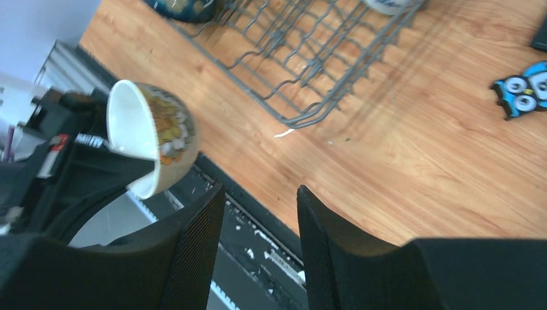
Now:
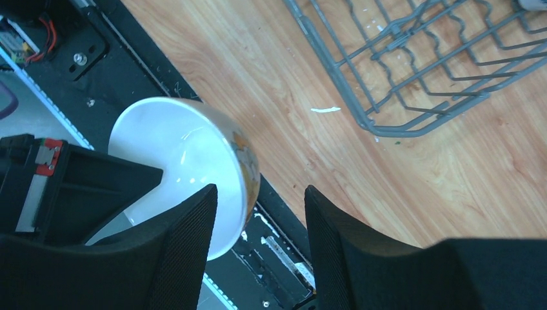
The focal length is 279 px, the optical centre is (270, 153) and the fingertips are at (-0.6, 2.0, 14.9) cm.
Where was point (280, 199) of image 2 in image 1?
[274, 216]
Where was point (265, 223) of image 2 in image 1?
[264, 238]
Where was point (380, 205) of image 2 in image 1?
[353, 196]
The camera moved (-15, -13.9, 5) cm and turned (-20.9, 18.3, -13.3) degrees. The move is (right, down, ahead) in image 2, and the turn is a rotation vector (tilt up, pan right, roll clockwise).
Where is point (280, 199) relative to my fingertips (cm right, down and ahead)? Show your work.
Match in image 1: (274, 216)
Lens distortion: small
Without the rotation = (274, 216) rotated by (20.9, -18.3, 13.3) degrees = (179, 102)
Disparity in x = 179 - 280 = -101 px
Pixels from centre = 179 - 270 = -91 px
Depth = (focal length · move right - pixels from centre · move ahead) / disparity = (279 · (-15) - (-91) · 5) / (-101) = (-4185 - (-455)) / (-101) = -3730 / (-101) = 36.9 cm
Right of the camera = (x - centre x) · depth / focal length = (280 - 270) · 36.9 / 279 = 1.3 cm
Down from the camera = (y - centre y) · depth / focal length = (199 - 153) · 36.9 / 279 = 6.1 cm
Offset = (right, down, depth) - fingertips = (1.3, 6.1, 36.9) - (-0.6, 2.0, 14.9) = (1.9, 4.1, 22.0) cm
Between the fingers? no
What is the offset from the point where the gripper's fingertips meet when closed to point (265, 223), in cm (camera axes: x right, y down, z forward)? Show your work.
Match in image 1: (264, 238)
Lens distortion: small
Without the rotation = (264, 238) rotated by (20.9, -18.3, 13.3) degrees = (165, 121)
Disparity in y = 121 - 223 = -102 px
Pixels from centre = 121 - 153 = -32 px
Depth = (focal length · move down - pixels from centre · move ahead) / disparity = (279 · (-13.9) - (-32) · 5) / (-102) = (-3878.1 - (-160)) / (-102) = -3718.1 / (-102) = 36.5 cm
Right of the camera = (x - centre x) · depth / focal length = (265 - 270) · 36.5 / 279 = -0.7 cm
Down from the camera = (y - centre y) · depth / focal length = (223 - 153) · 36.5 / 279 = 9.2 cm
Offset = (right, down, depth) - fingertips = (-0.7, 9.2, 36.5) - (-0.6, 2.0, 14.9) = (-0.1, 7.2, 21.6) cm
Between the fingers? no
